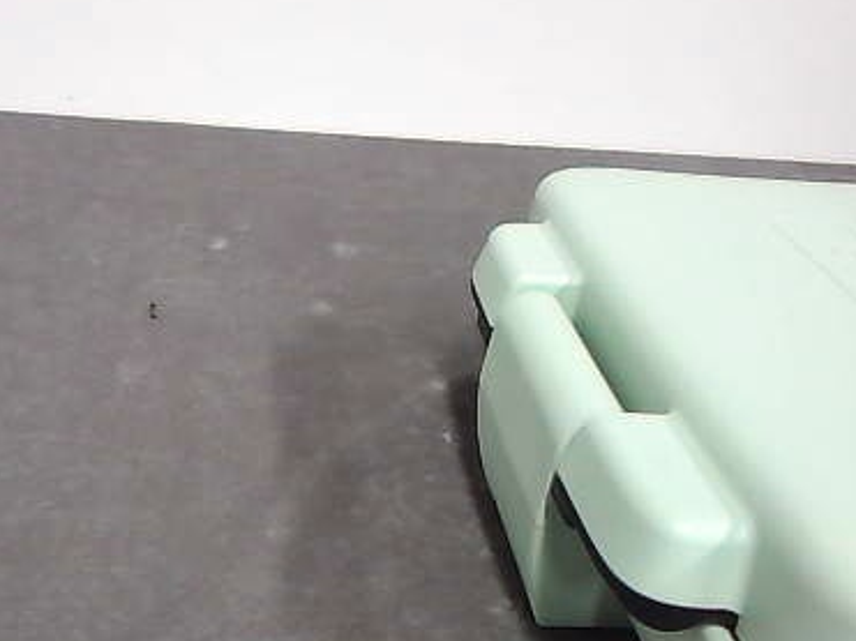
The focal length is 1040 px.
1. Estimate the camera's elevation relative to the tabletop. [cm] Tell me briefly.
The camera is at 20.7 cm.
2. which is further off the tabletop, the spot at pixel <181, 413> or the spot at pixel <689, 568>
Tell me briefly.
It's the spot at pixel <689, 568>.
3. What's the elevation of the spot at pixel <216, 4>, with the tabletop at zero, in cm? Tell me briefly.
It's 7.3 cm up.
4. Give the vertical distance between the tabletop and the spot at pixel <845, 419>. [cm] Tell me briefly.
It's 8.8 cm up.
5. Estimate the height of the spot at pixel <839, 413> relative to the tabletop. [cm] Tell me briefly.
It's 8.8 cm up.
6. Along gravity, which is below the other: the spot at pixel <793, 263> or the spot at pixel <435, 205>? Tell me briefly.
It's the spot at pixel <435, 205>.
